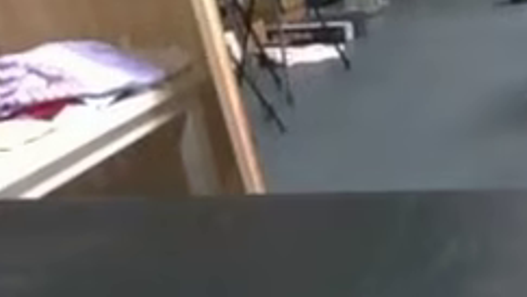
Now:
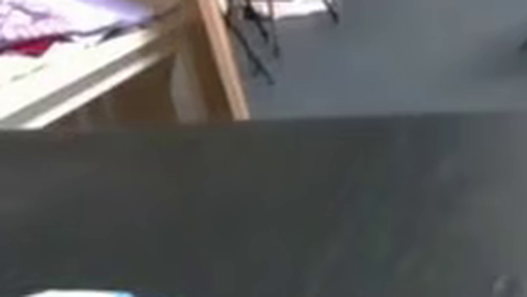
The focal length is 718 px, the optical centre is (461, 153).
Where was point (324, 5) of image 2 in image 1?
[336, 52]
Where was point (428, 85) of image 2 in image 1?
[438, 134]
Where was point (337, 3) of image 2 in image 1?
[349, 50]
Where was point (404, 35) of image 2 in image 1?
[415, 83]
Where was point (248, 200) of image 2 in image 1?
[249, 284]
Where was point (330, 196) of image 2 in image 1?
[331, 281]
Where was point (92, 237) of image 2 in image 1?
out of view
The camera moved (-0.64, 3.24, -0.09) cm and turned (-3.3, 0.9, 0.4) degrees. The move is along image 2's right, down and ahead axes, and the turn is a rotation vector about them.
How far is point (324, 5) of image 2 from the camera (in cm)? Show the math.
Same point in image 1: (336, 52)
Lens distortion: small
Without the rotation = (336, 52) rotated by (3.3, -0.9, -0.4) degrees = (322, 10)
Parallax in y = 10 - 5 = 5 px, too small to triangulate
Depth ~ 443.2 cm
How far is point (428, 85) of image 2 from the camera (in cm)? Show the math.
Same point in image 1: (438, 134)
Lens distortion: small
Without the rotation = (438, 134) rotated by (3.3, -0.9, -0.4) degrees = (426, 93)
Parallax in y = 93 - 85 = 8 px, too small to triangulate
Depth ~ 306.6 cm
